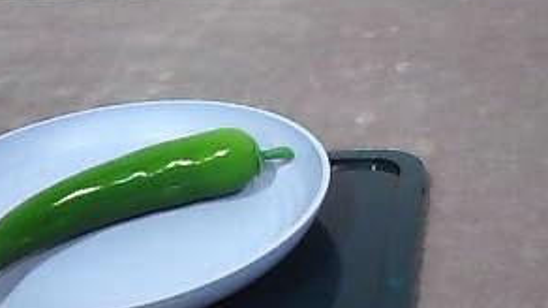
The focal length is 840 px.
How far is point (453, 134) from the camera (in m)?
0.47
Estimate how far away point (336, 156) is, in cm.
45.3
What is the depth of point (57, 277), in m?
0.37
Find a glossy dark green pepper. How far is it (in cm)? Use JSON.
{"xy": [115, 192], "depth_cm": 39.2}
